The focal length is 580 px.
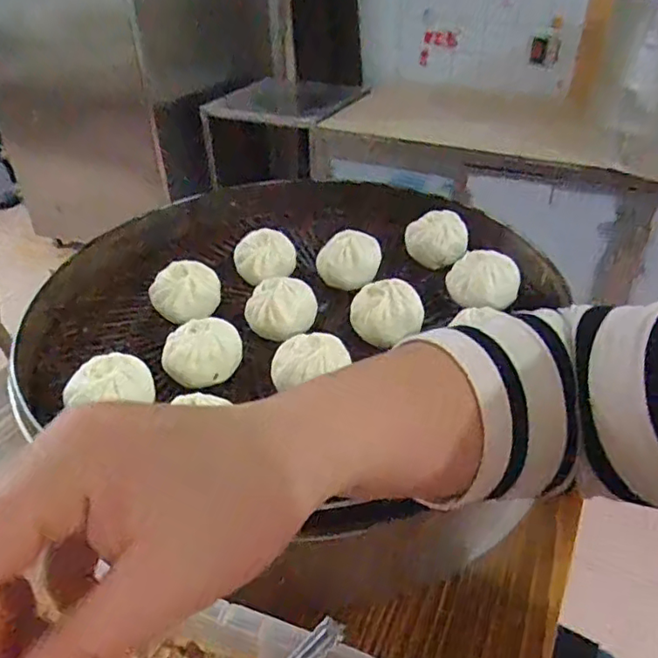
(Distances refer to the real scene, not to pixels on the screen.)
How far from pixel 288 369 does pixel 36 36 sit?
6.535ft

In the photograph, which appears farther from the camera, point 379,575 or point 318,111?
point 318,111

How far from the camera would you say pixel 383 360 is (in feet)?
0.881

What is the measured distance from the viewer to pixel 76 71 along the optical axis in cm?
195.3

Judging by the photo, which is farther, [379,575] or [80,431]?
[379,575]

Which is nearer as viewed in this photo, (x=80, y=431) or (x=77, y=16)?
(x=80, y=431)

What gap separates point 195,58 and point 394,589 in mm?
1674

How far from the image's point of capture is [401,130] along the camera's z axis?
165.2 centimetres

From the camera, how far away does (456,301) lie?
0.567m

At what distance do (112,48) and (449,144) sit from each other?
1.118m

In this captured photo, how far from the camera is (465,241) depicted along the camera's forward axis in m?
0.606

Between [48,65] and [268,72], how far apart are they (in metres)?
0.754

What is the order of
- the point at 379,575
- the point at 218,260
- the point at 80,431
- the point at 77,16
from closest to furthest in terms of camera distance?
the point at 80,431 → the point at 379,575 → the point at 218,260 → the point at 77,16

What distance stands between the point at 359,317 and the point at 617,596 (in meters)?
0.553

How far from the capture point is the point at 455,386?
0.865 ft

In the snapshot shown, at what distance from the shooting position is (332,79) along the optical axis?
6.955 feet

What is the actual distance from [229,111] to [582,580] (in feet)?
5.464

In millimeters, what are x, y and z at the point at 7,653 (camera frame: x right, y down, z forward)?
(-80, 81, 144)

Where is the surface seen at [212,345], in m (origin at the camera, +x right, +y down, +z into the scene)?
(-0.099, 0.014, 0.490)

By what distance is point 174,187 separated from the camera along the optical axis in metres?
2.197

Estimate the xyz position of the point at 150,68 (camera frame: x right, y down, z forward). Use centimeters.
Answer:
(-57.3, -83.6, 185.0)

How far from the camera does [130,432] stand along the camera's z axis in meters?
0.155

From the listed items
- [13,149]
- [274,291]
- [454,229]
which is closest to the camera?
[274,291]
